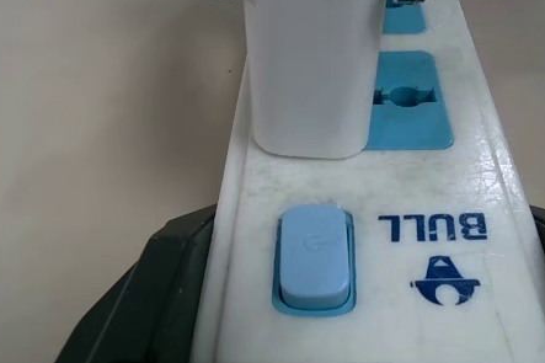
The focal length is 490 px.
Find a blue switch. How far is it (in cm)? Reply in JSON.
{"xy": [313, 282], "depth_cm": 7.7}
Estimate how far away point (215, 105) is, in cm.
15.5
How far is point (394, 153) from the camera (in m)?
0.099
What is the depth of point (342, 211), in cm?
8.6
